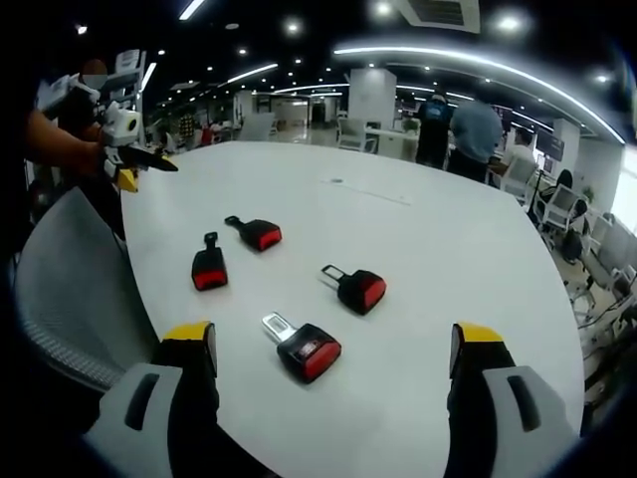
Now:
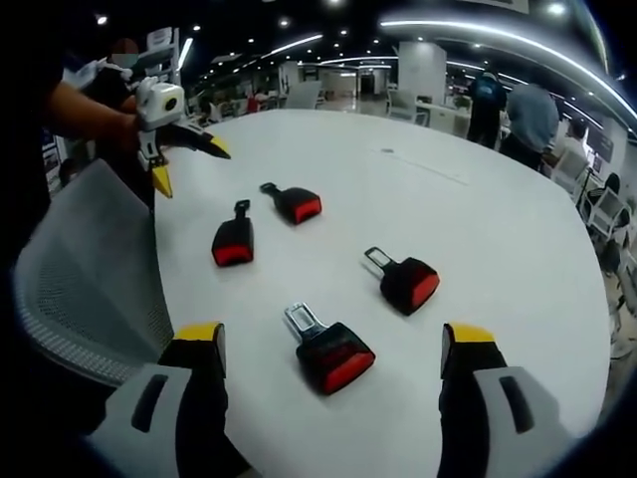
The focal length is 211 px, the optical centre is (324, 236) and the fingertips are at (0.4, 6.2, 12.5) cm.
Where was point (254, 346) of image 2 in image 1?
[239, 351]
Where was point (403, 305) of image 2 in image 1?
[358, 307]
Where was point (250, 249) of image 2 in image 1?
[224, 274]
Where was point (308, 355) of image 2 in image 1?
[286, 350]
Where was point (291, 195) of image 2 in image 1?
[254, 226]
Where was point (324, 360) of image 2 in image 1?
[301, 353]
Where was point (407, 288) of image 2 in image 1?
[360, 294]
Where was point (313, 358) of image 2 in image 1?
[291, 353]
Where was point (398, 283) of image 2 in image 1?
[352, 291]
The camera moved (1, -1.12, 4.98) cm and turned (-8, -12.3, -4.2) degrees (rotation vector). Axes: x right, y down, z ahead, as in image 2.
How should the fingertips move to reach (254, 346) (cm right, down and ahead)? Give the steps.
Same point in image 1: (239, 351)
Lens distortion: too large to triangulate
Estimated depth: about 16.8 cm
Right of the camera: about -6.5 cm
Down from the camera: about 10.1 cm
Offset = (right, down, depth) - fingertips = (-6.5, 10.1, 16.8) - (0.4, 6.2, 12.5) = (-6.9, 3.9, 4.3) cm
If I closed now, would that point be between the fingertips? no
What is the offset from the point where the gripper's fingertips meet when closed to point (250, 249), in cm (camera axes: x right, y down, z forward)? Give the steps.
Same point in image 1: (224, 274)
Lens distortion: too large to triangulate
Estimated depth: about 24.5 cm
Right of the camera: about -9.0 cm
Down from the camera: about 1.6 cm
Offset = (right, down, depth) - fingertips = (-9.0, 1.6, 24.5) - (0.4, 6.2, 12.5) = (-9.4, -4.6, 12.0) cm
If I closed now, would that point be between the fingertips? no
